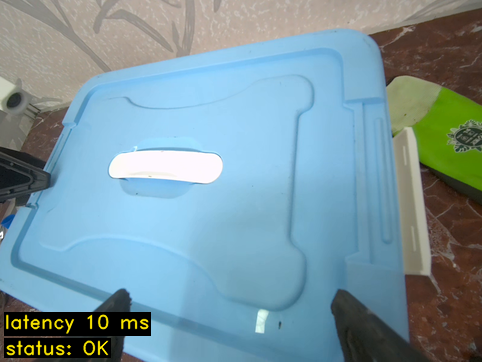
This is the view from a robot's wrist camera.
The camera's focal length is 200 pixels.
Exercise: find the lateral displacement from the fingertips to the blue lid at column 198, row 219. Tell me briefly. Estimate: 21 mm left.
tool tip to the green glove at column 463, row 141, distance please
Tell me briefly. About 343 mm from the green glove at column 463, row 141.
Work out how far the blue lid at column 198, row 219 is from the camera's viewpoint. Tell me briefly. 146 mm, roughly.
